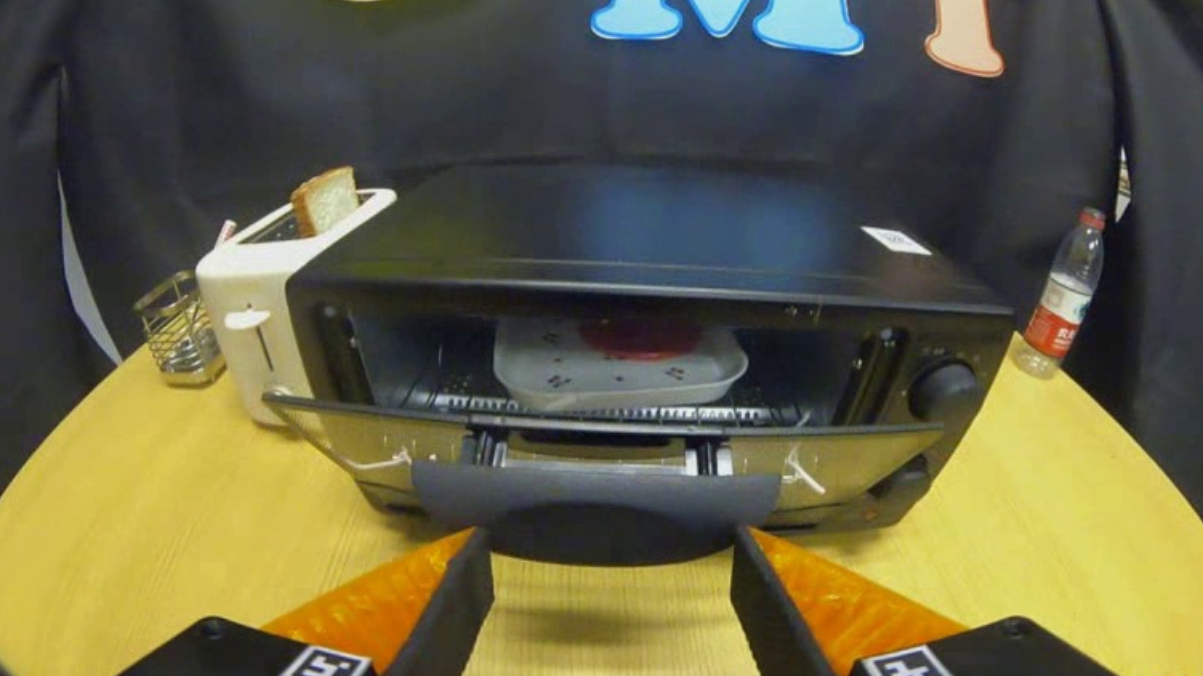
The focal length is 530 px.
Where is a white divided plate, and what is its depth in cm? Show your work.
Pixel: (564, 372)
Edge pixels: (493, 363), (741, 373)
Apparent size = sqrt((741 - 493)^2 + (373 - 363)^2) = 248 px
Actual size ≈ 13.8 cm
Distance = focal length * actual size / apparent size = 530 * 13.8 / 248 = 29.5 cm
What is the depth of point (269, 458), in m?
0.31
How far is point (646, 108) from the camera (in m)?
0.60
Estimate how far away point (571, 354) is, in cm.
29.3
